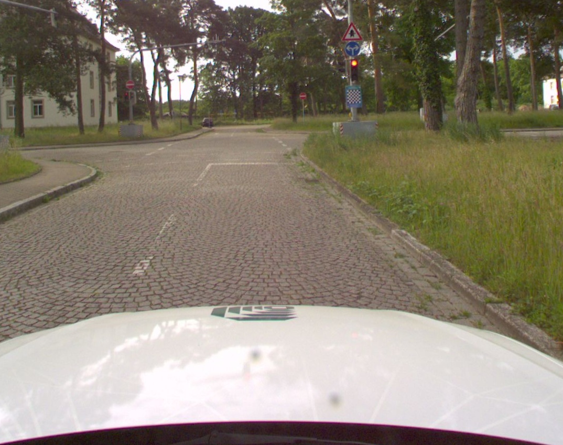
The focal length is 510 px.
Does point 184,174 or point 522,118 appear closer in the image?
point 184,174

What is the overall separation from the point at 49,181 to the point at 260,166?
5.80 meters

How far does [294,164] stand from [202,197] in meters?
7.12

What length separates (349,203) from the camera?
370 inches

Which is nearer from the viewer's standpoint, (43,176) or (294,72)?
(43,176)

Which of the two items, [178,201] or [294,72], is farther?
[294,72]

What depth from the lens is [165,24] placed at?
37150 mm

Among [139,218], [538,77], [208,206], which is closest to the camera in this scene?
[139,218]

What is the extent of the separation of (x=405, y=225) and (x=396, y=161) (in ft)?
7.67

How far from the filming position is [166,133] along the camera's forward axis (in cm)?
4064

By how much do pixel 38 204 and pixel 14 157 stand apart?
676 cm

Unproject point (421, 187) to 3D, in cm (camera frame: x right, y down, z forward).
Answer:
(200, -52, 760)

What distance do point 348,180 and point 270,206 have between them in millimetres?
2748

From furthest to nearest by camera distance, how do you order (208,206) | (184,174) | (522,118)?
(522,118) > (184,174) > (208,206)

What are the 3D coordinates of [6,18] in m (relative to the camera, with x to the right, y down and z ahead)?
(-17.92, -12.82, 29.93)

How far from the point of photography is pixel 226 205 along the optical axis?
28.7 feet

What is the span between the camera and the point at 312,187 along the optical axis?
11336 mm

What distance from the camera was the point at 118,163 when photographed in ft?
60.8

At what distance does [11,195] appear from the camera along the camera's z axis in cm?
1001

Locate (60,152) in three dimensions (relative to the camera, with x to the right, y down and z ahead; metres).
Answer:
(-11.27, -3.44, 24.96)

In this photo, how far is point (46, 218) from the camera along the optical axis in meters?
8.26

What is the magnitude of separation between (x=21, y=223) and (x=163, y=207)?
7.42 ft

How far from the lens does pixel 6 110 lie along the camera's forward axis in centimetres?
5626
